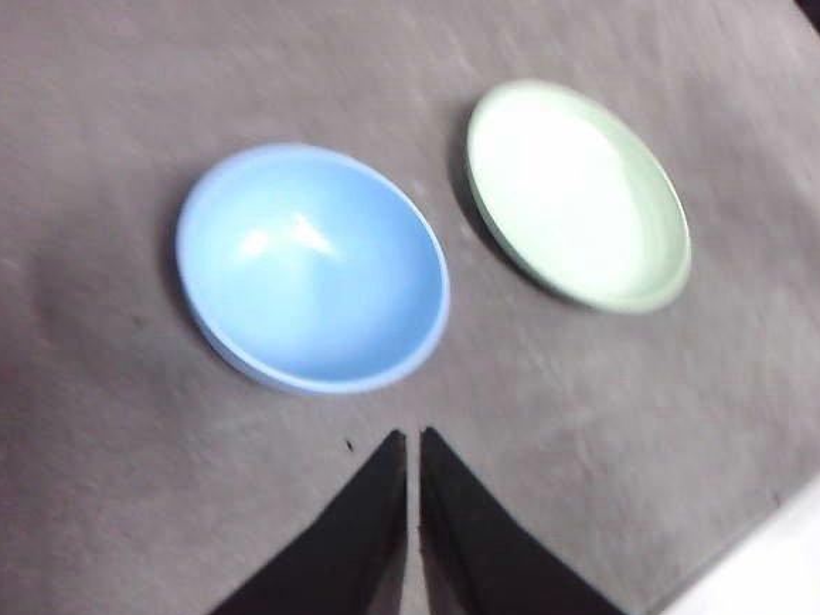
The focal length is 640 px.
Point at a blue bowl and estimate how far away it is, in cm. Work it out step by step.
Pixel: (315, 269)
Edge pixels: (177, 268), (446, 268)
Apparent size = 446 - 177 = 269 px
True size ≈ 14.2 cm
Depth = focal length · true size / apparent size = 640 · 14.2 / 269 = 33.8 cm
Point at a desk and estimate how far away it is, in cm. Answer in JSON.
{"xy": [80, 81], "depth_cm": 36.5}
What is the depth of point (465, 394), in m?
0.38
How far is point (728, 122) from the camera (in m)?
0.68
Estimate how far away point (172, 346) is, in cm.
32.1
